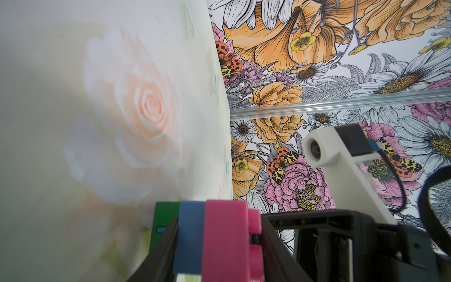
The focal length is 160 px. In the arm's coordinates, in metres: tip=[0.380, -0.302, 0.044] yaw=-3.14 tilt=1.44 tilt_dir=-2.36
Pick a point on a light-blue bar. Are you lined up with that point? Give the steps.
Light-blue bar: at (190, 232)
Spot straight below the gripper: (169, 224)
Error right in the image ≈ -0.023 m (as if seen from straight overhead; perspective puts the point's pixel right of the landing spot)
Error up in the image ≈ 0.002 m
Image right, in the arm's axes = (cos(yaw), sin(yaw)) = (cos(-3.14), sin(-3.14)) = (-1.000, -0.002)
Image up, in the arm's axes = (-sin(yaw), cos(yaw)) = (0.002, -1.000)
Move = error right · image right + error up · image up = -0.023 · (-1.000, -0.002) + 0.002 · (0.002, -1.000) = (0.023, -0.002) m
Goal = tip + move = (0.380, -0.302) + (0.023, -0.002) = (0.403, -0.304) m
Distance to move = √(0.023² + (-0.002)²) = 0.023 m
Lined up (within 0.02 m)? 0.023 ≥ 0.02, so no
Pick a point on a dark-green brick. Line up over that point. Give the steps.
Dark-green brick: at (165, 215)
Spot straight below the gripper: (169, 224)
Error right in the image ≈ -0.003 m
Error up in the image ≈ 0.006 m
Image right, in the arm's axes = (cos(yaw), sin(yaw)) = (cos(-3.14), sin(-3.14)) = (-1.000, -0.002)
Image up, in the arm's axes = (-sin(yaw), cos(yaw)) = (0.002, -1.000)
Move = error right · image right + error up · image up = -0.003 · (-1.000, -0.002) + 0.006 · (0.002, -1.000) = (0.003, -0.006) m
Goal = tip + move = (0.380, -0.302) + (0.003, -0.006) = (0.383, -0.308) m
Distance to move = √(0.003² + (-0.006)²) = 0.007 m
Lined up before the move (within 0.02 m)? 0.007 < 0.02, so yes
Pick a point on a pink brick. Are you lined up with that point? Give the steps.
Pink brick: at (227, 239)
Spot straight below the gripper: (169, 224)
Error right in the image ≈ -0.033 m (as if seen from straight overhead; perspective puts the point's pixel right of the landing spot)
Error up in the image ≈ 0.002 m
Image right, in the arm's axes = (cos(yaw), sin(yaw)) = (cos(-3.14), sin(-3.14)) = (-1.000, -0.002)
Image up, in the arm's axes = (-sin(yaw), cos(yaw)) = (0.002, -1.000)
Move = error right · image right + error up · image up = -0.033 · (-1.000, -0.002) + 0.002 · (0.002, -1.000) = (0.033, -0.002) m
Goal = tip + move = (0.380, -0.302) + (0.033, -0.002) = (0.413, -0.304) m
Distance to move = √(0.033² + (-0.002)²) = 0.033 m
Lined up (within 0.02 m)? 0.033 ≥ 0.02, so no
